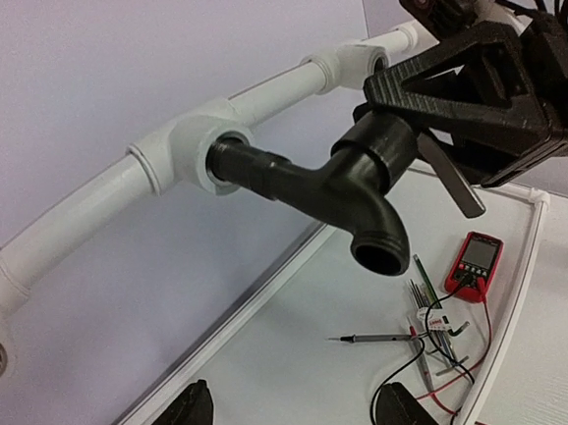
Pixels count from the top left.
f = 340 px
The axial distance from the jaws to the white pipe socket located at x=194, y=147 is 8.7 cm.
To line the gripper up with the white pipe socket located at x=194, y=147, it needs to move 4.8 cm to the left.
